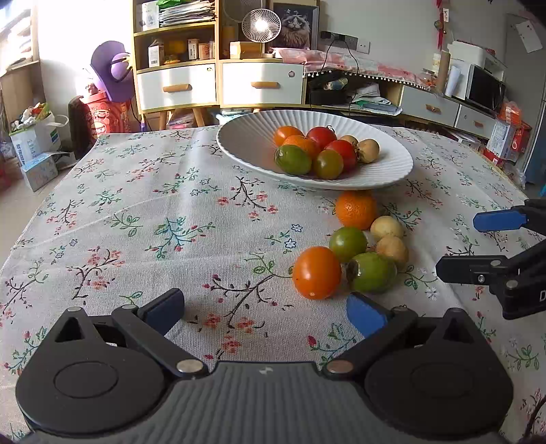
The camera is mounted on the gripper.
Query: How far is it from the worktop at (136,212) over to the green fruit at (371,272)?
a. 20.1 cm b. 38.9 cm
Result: a
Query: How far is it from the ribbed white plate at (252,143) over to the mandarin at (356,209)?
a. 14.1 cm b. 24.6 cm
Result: a
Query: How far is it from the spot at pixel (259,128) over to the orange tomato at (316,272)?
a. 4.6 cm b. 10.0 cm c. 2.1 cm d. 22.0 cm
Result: d
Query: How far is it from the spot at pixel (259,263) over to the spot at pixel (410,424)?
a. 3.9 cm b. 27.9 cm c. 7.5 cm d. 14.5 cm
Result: d
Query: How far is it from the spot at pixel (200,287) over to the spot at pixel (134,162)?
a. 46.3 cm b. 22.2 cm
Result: b
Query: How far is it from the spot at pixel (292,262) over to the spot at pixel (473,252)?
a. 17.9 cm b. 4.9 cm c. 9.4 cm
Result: a
